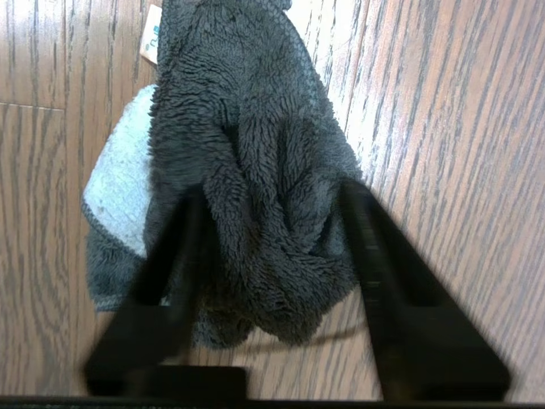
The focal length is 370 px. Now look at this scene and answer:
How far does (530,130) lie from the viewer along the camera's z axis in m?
0.19

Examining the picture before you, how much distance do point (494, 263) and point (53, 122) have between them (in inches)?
9.54

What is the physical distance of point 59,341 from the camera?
0.646 ft

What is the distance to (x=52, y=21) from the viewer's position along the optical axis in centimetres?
15.5

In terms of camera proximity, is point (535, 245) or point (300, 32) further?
point (535, 245)

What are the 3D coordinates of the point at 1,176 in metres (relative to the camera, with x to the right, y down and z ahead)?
(-0.135, -0.014, 0.171)

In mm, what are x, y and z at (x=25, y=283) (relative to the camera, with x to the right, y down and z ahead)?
(-133, 43, 186)

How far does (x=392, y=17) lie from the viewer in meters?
0.17

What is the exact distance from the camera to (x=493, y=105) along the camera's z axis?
0.19 m

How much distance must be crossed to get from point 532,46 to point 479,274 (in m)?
0.12

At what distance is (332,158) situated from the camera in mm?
139

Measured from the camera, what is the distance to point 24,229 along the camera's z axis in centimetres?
17.9

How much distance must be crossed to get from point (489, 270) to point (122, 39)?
225 mm

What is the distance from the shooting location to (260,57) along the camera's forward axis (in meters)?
0.12

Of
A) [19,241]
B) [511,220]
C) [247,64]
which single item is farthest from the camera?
[511,220]

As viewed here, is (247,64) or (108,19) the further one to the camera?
(108,19)

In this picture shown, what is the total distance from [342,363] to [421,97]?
0.503ft

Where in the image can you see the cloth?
(251,170)
